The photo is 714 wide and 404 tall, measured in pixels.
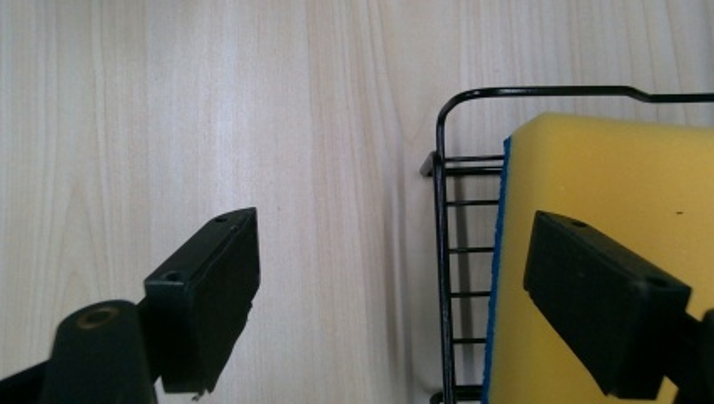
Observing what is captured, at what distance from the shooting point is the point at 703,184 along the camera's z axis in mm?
109

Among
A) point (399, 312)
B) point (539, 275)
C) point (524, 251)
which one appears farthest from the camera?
point (399, 312)

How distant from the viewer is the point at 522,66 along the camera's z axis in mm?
182

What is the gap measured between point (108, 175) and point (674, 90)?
285 millimetres

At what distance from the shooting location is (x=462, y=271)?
0.177m

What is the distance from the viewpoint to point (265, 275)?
17.9 centimetres

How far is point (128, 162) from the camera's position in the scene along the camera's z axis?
0.183 metres

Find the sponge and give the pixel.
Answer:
(607,184)

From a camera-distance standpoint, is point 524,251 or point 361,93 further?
point 361,93

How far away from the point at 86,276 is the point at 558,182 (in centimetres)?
21.1

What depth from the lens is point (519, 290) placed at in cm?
11.8

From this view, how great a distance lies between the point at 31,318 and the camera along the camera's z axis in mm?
179

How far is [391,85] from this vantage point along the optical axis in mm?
183

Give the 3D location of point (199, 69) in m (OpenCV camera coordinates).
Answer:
(-0.080, -0.067, 0.185)

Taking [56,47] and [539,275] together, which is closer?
[539,275]

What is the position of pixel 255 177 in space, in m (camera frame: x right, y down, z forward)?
(-0.050, -0.012, 0.182)

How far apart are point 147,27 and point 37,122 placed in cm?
7.4

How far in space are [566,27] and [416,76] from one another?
0.080 meters
